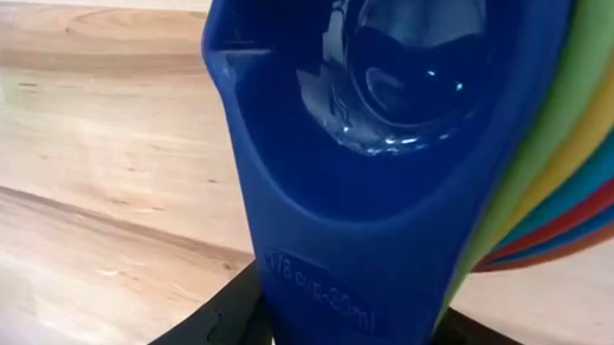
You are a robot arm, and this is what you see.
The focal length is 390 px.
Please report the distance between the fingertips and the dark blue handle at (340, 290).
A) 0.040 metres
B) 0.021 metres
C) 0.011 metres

A

